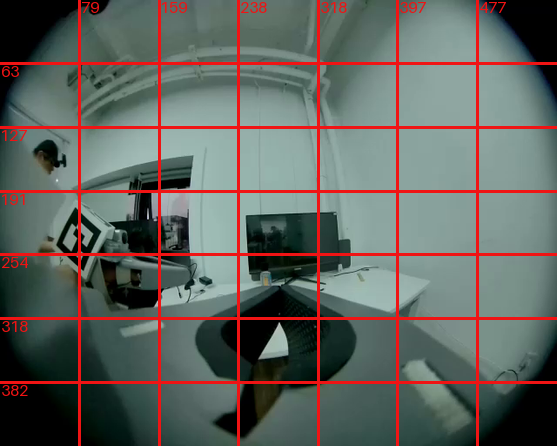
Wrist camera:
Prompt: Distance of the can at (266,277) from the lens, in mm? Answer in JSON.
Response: {"result_mm": 614}

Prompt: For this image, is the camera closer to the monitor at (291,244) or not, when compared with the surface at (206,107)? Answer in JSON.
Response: {"result": true}

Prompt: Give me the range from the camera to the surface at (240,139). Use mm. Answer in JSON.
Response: {"result_mm": 1032}

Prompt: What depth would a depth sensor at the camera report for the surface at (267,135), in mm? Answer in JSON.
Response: {"result_mm": 1086}

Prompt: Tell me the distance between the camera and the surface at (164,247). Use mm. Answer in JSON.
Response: {"result_mm": 1055}

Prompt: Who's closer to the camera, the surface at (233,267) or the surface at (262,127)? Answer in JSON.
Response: {"result": "surface at (233,267)"}

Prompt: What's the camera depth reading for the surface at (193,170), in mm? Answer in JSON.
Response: {"result_mm": 910}

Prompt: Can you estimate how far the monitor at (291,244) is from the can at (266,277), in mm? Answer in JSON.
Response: {"result_mm": 270}

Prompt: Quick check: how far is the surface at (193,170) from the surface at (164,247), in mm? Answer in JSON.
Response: {"result_mm": 835}

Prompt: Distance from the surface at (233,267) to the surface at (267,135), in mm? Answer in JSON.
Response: {"result_mm": 1178}

